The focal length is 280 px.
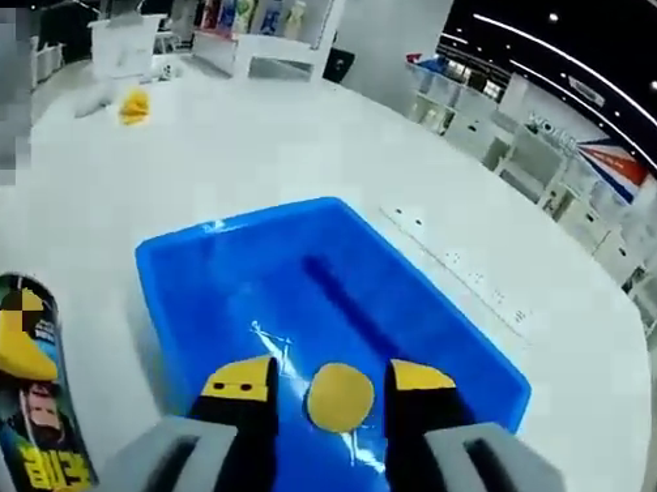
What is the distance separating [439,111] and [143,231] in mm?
2496

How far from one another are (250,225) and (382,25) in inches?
106.46

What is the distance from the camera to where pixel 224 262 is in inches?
7.60

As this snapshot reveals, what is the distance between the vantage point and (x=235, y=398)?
0.241 ft

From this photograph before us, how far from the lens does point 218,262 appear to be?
0.189 meters

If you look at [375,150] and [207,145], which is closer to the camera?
[207,145]

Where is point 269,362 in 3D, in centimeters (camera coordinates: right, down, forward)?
(-2.2, 4.3, 9.4)

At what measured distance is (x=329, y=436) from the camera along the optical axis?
0.512 feet

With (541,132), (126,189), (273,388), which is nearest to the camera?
(273,388)

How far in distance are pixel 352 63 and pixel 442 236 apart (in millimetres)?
2347

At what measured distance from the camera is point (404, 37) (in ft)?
7.009

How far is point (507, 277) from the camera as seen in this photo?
35.6 cm

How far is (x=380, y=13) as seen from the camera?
183.2 cm

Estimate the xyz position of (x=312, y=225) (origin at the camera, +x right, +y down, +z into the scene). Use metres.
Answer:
(-0.013, -0.018, 0.232)

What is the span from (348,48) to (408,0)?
0.861 m

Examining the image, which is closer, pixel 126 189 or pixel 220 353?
pixel 220 353

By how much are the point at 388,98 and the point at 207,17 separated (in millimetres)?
2071

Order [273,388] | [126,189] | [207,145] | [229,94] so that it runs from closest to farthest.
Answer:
1. [273,388]
2. [126,189]
3. [207,145]
4. [229,94]

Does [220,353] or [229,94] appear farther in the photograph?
[229,94]

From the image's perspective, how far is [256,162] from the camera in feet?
1.308

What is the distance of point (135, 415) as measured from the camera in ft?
0.413

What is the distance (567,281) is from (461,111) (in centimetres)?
209.8

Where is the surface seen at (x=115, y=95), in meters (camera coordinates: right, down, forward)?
(-0.571, -0.384, 0.483)
